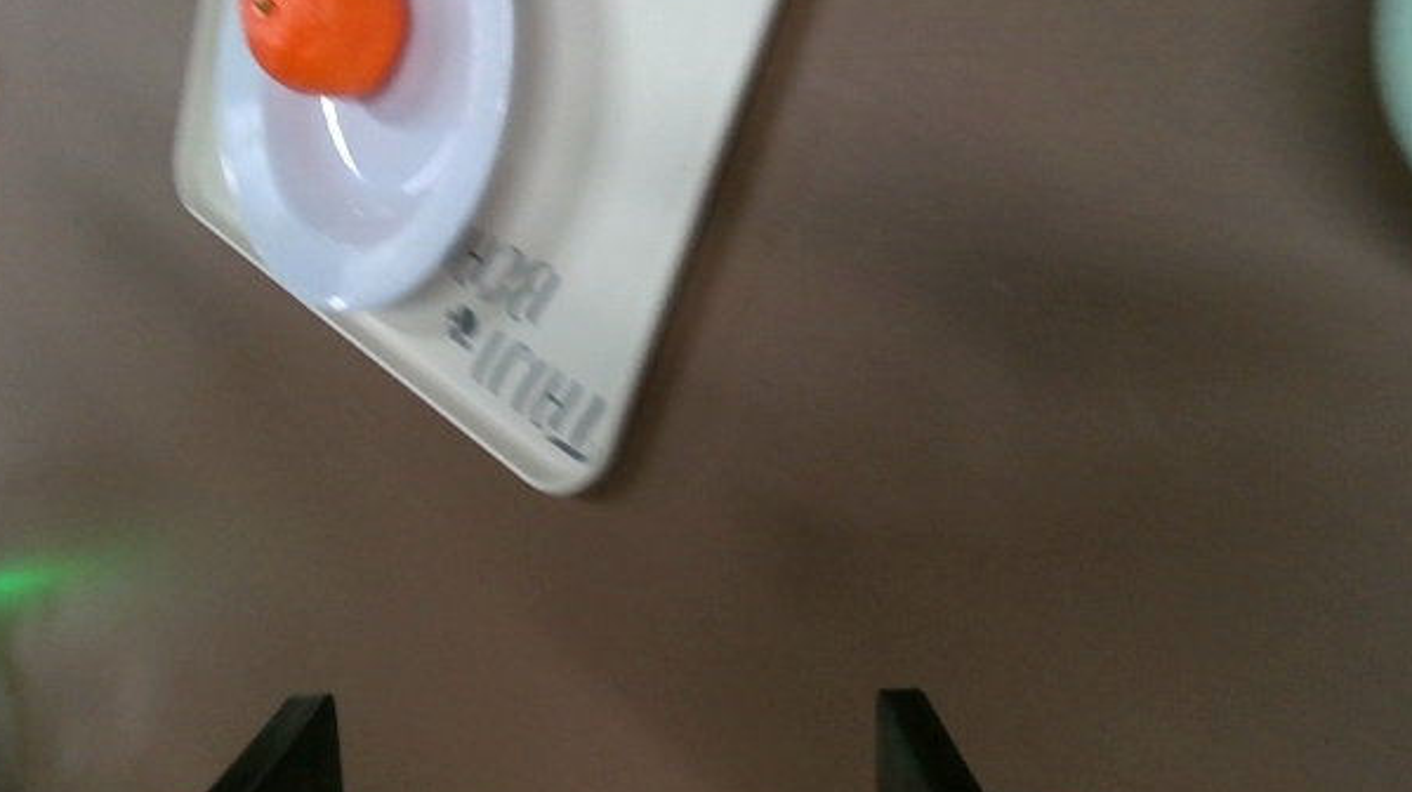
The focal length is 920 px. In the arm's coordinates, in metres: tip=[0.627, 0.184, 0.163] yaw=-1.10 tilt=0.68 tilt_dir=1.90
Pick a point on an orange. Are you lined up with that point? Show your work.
Orange: at (326, 10)
Spot straight below the gripper: (953, 540)
Offset right in the picture ≈ -0.258 m
Offset up in the picture ≈ 0.214 m
Picture right, in the arm's axes = (cos(yaw), sin(yaw)) = (cos(-1.10), sin(-1.10)) = (0.454, -0.891)
Picture up, in the arm's axes = (-sin(yaw), cos(yaw)) = (0.891, 0.454)
Move = offset right · picture right + offset up · picture up = -0.258 · (0.454, -0.891) + 0.214 · (0.891, 0.454) = (0.074, 0.327) m
Goal = tip + move = (0.627, 0.184) + (0.074, 0.327) = (0.701, 0.511) m
Length of the move = √(0.074² + 0.327²) = 0.335 m
Lined up (within 0.02 m)? 0.335 ≥ 0.02, so no
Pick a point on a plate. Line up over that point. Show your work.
Plate: at (394, 156)
Spot straight below the gripper: (953, 540)
Offset right in the picture ≈ -0.276 m
Offset up in the picture ≈ 0.159 m
Picture right, in the arm's axes = (cos(yaw), sin(yaw)) = (cos(-1.10), sin(-1.10)) = (0.454, -0.891)
Picture up, in the arm's axes = (-sin(yaw), cos(yaw)) = (0.891, 0.454)
Move = offset right · picture right + offset up · picture up = -0.276 · (0.454, -0.891) + 0.159 · (0.891, 0.454) = (0.016, 0.318) m
Goal = tip + move = (0.627, 0.184) + (0.016, 0.318) = (0.643, 0.502) m
Length of the move = √(0.016² + 0.318²) = 0.318 m
Lined up to begin with (within 0.02 m)? 0.318 ≥ 0.02, so no
